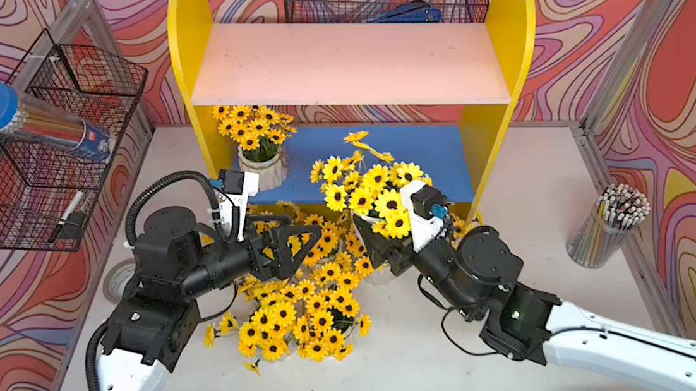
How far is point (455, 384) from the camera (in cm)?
82.2
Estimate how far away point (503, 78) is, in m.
0.734
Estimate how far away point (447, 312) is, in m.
0.570
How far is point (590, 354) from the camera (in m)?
0.497
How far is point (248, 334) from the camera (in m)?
0.732
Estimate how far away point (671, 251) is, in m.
0.970
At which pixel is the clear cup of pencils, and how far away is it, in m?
(617, 212), 0.837 m
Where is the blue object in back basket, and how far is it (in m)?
(419, 12), 0.898 m
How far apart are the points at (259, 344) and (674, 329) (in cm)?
82.3
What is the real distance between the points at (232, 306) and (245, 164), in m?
0.329
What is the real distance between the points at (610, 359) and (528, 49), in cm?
40.5
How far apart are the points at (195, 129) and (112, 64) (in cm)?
25.8
